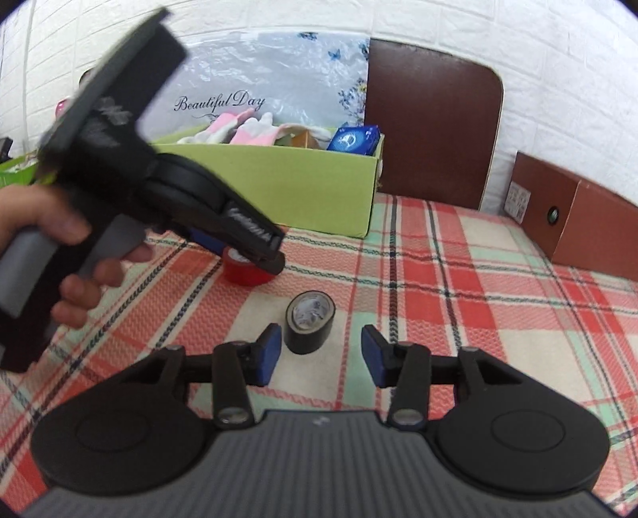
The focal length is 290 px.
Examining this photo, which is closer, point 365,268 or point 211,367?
point 211,367

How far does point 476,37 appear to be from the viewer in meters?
0.321

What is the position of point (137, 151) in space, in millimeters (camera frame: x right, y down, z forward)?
(-73, -42, 97)

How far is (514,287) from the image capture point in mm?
254

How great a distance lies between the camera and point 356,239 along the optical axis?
31.4 centimetres

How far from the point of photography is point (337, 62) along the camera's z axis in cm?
37.0

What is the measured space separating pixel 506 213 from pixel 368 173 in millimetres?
310

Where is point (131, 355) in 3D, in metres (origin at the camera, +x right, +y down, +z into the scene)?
(-0.124, 0.065, 0.160)

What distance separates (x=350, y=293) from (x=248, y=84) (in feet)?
1.220

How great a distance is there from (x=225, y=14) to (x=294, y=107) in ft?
0.755

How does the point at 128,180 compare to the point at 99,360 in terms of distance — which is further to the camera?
the point at 99,360

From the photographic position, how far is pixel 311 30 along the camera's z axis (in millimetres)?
366

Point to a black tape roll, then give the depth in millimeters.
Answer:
(309, 327), 155 millimeters

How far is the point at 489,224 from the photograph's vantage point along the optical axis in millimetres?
366

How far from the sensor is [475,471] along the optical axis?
3.6 cm

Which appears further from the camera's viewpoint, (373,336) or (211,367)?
(373,336)

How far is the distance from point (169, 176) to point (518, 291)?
1.001 ft

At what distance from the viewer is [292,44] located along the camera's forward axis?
36.3 centimetres
